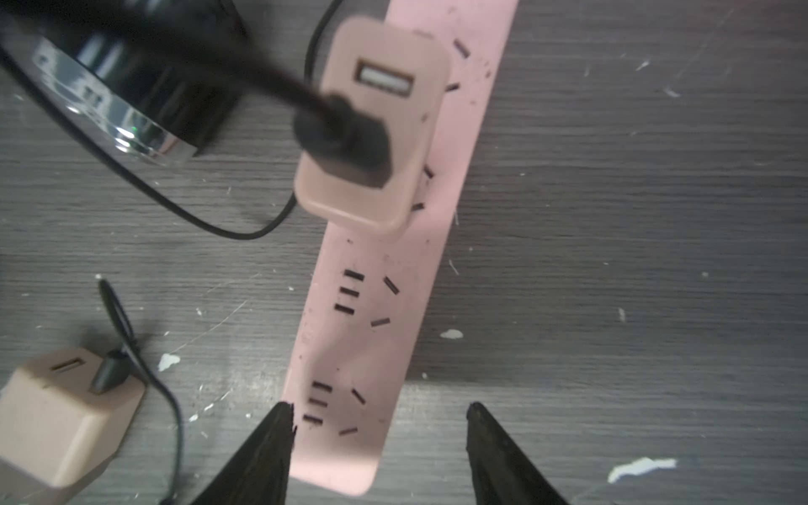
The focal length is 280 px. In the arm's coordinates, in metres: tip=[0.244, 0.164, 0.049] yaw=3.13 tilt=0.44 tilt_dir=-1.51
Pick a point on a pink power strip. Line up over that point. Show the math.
Pink power strip: at (380, 305)
Going straight down, the gripper lands at: (392, 409)
Offset right in the image ≈ -0.003 m
Offset up in the image ≈ 0.034 m
Image right, in the arm's axes = (cos(yaw), sin(yaw)) = (cos(3.13), sin(3.13)) = (-1.000, 0.012)
Image up, in the arm's axes = (-sin(yaw), cos(yaw)) = (-0.012, -1.000)
Move = offset right × image right + offset up × image up = -0.003 × (-1.000, 0.012) + 0.034 × (-0.012, -1.000) = (0.003, -0.034) m
Target = tip + move = (0.244, 0.164) + (0.003, -0.034) = (0.247, 0.130) m
Length of the move = √(0.003² + (-0.034)²) = 0.034 m
Lined up already (within 0.02 m)? 0.034 ≥ 0.02, so no
